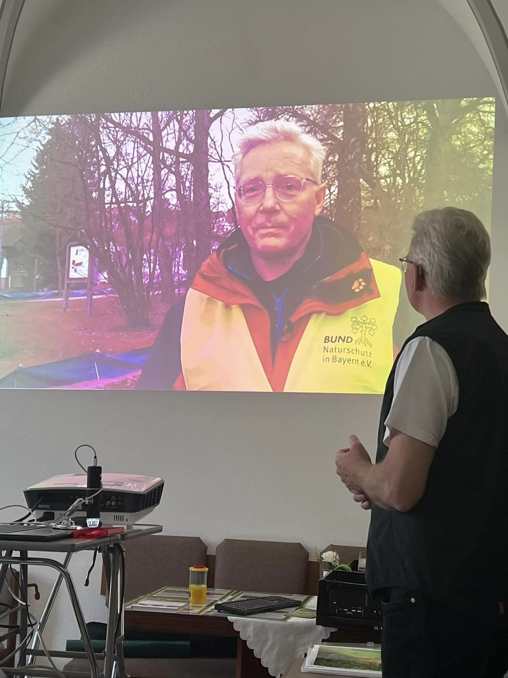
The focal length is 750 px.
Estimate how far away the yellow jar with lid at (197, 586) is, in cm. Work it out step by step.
Opposite edges: (199, 566), (197, 606)
Real size ≈ 16.4 cm
Apparent size = √((199 - 197)² + (606 - 566)²) = 40 px
Distance = focal length × real size / apparent size = 750 × 16.4 / 40 = 307.5 cm
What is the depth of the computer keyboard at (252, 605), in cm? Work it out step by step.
Opposite edges: (217, 611), (292, 598)
Real size ≈ 29.4 cm
Apparent size = √((292 - 217)² + (611 - 598)²) = 76 px
Distance = focal length × real size / apparent size = 750 × 29.4 / 76 = 290.1 cm
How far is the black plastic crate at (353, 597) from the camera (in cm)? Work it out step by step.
Opposite edges: (317, 601), (380, 601)
Real size ≈ 21.3 cm
Apparent size = 380 - 317 = 63 px
Distance = focal length × real size / apparent size = 750 × 21.3 / 63 = 253.6 cm
